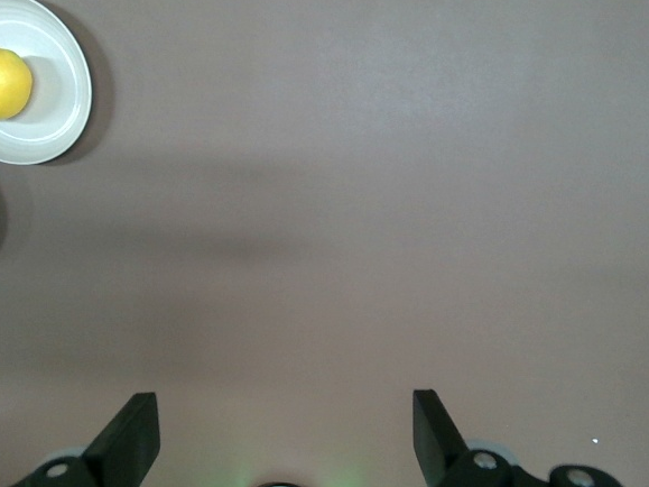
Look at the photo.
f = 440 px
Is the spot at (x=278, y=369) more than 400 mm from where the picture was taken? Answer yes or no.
yes

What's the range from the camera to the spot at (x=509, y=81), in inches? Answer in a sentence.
The spot at (x=509, y=81) has a depth from the camera of 20.7 in.

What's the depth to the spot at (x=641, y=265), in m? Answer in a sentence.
Relative to the camera, the spot at (x=641, y=265) sits at a depth of 0.593 m.

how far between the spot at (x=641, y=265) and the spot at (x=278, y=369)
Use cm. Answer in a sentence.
The spot at (x=641, y=265) and the spot at (x=278, y=369) sit about 52.4 cm from each other.

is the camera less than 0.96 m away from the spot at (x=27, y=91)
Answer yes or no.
yes

